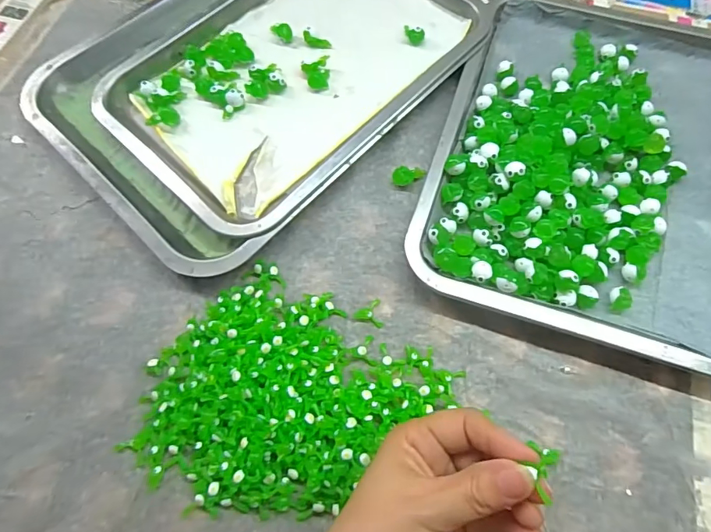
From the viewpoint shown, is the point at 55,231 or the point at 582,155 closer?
the point at 582,155

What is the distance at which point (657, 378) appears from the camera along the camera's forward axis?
11.67 inches

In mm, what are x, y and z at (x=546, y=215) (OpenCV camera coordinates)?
(141, -38, 319)

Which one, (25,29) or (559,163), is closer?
(559,163)

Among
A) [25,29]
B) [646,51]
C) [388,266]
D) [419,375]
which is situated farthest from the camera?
[25,29]

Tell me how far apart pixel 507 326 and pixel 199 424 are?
0.688 ft

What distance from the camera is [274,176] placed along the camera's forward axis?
369 millimetres

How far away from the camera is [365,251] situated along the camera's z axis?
0.345m

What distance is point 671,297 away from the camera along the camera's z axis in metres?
0.307

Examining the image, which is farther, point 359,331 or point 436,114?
point 436,114

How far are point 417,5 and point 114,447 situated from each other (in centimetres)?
42.6

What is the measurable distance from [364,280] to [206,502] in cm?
16.4

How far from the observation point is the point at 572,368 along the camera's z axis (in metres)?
0.303

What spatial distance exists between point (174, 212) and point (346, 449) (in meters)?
0.218

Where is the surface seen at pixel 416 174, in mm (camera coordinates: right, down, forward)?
(50, -74, 353)

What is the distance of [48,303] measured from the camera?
34.8cm

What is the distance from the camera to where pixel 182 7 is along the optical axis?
1.397ft

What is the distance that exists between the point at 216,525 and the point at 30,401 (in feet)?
0.485

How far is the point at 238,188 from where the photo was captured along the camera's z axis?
1.191 ft

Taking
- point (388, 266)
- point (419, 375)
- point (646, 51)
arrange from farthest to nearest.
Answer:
point (646, 51) → point (388, 266) → point (419, 375)

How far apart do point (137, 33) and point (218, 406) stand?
34.4cm

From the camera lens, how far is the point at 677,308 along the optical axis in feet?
0.997

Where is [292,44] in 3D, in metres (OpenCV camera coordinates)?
(-0.057, -0.207, 0.410)
